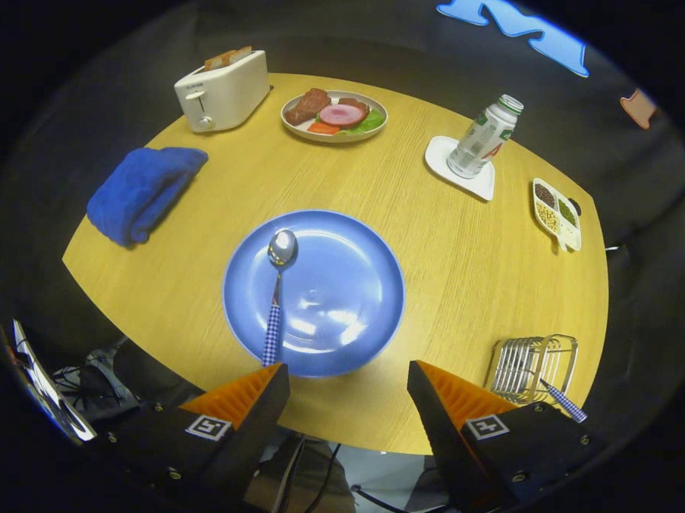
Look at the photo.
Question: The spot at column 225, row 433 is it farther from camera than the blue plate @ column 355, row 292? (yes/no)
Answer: no

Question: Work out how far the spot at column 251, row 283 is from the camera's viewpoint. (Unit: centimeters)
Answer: 28.1 centimeters

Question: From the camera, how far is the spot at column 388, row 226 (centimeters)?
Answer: 33.8 centimeters

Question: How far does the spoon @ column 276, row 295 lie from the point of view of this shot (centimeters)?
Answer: 27.2 centimeters

